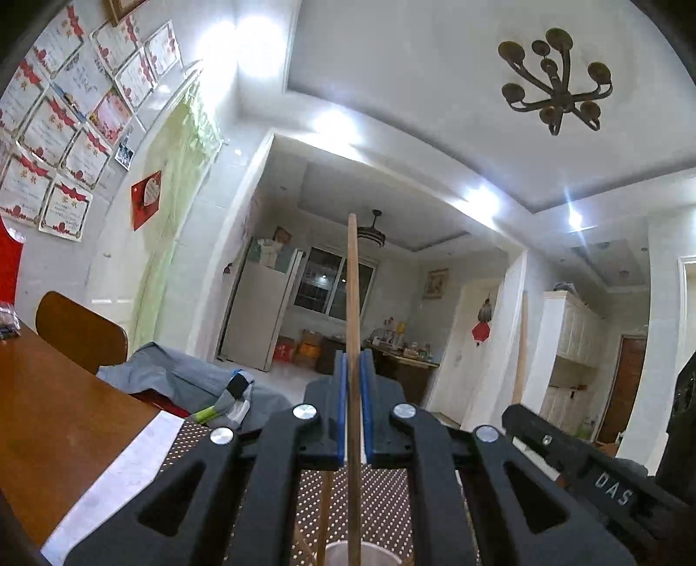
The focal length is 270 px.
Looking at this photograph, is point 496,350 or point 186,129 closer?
point 186,129

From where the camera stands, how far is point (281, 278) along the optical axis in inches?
133.95

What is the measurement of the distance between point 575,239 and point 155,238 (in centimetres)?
399.7

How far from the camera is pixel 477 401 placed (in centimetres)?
272.5

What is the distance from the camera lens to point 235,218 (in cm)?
195.8

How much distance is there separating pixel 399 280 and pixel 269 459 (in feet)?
16.617

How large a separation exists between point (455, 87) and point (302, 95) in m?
1.126

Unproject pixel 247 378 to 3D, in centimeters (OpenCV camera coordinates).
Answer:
(-23.9, 20.4, 57.3)

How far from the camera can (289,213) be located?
4.477 m

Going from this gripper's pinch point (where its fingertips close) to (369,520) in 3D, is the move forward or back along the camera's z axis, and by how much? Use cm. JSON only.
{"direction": "forward", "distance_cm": 16.4}

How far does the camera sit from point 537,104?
0.833m

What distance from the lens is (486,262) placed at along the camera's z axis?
11.282ft

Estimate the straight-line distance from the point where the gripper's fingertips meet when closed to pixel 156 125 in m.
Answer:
1.498

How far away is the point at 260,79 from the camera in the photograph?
146.9cm

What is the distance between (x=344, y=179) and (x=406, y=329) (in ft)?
9.711

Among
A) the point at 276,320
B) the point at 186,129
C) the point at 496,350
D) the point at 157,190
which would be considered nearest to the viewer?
the point at 186,129

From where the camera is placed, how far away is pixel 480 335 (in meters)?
3.338

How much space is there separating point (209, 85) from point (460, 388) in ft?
13.857

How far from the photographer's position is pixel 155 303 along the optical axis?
1620 millimetres

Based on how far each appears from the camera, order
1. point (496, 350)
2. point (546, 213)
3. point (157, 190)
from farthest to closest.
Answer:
point (496, 350) > point (546, 213) > point (157, 190)

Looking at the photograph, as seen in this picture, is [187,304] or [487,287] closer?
[187,304]

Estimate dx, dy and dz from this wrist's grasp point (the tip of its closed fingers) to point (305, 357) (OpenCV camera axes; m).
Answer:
(-0.755, 1.087, 4.248)

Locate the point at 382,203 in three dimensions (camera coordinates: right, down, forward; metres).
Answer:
(0.431, -1.178, 3.462)

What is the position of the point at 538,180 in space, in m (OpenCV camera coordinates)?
(1.680, -0.986, 1.803)

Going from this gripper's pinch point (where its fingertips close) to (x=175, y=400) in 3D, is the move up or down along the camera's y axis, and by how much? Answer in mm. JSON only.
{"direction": "down", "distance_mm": 213}

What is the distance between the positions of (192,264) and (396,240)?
11.589 feet

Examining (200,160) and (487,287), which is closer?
(200,160)
